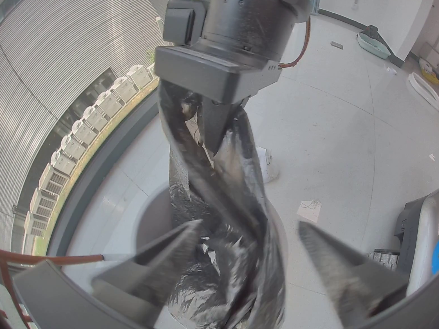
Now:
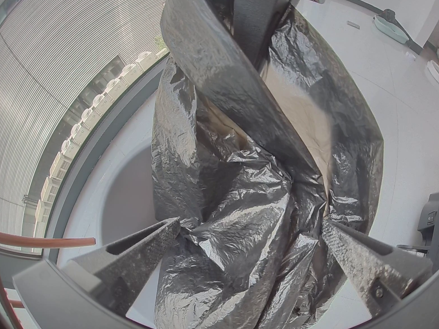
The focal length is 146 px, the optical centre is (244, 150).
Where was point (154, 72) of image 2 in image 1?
[154, 100]
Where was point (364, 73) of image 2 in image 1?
[344, 96]
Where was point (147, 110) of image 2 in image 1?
[149, 135]
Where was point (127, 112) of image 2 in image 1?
[129, 136]
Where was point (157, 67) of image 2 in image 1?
[155, 94]
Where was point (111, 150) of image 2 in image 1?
[115, 171]
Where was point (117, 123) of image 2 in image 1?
[120, 147]
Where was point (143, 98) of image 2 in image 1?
[144, 123]
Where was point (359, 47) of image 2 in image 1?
[341, 69]
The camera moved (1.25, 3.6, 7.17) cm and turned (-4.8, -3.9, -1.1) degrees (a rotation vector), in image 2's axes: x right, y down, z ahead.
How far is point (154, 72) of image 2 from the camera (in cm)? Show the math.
Match in image 1: (154, 100)
Lens distortion: too large to triangulate
Depth ~ 49.1 cm
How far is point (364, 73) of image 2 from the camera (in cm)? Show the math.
Match in image 1: (344, 96)
Lens distortion: too large to triangulate
Depth ~ 51.3 cm
